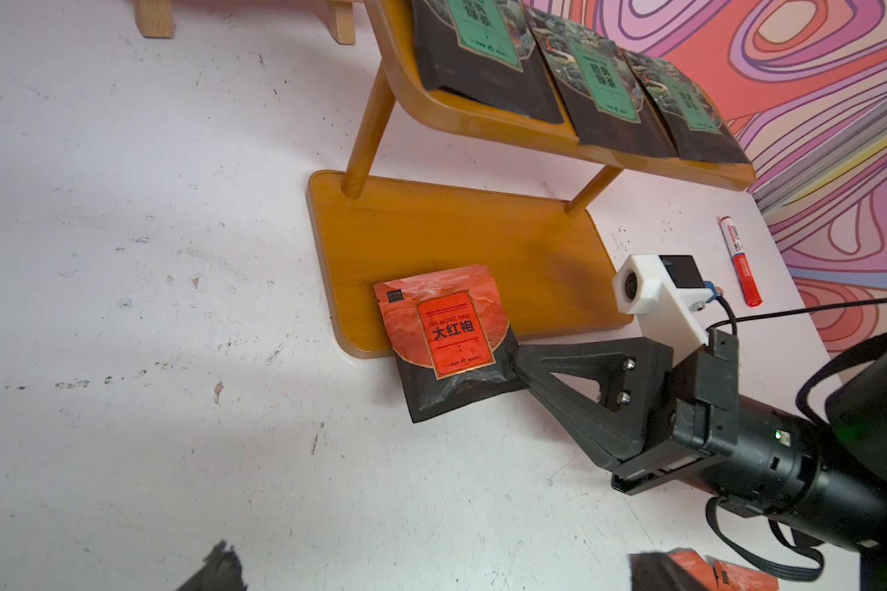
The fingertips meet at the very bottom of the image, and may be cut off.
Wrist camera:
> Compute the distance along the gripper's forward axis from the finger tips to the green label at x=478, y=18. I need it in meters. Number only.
0.155
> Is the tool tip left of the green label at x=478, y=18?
Yep
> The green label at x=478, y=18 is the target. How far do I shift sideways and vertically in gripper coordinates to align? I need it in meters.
right 0.018, up 0.127
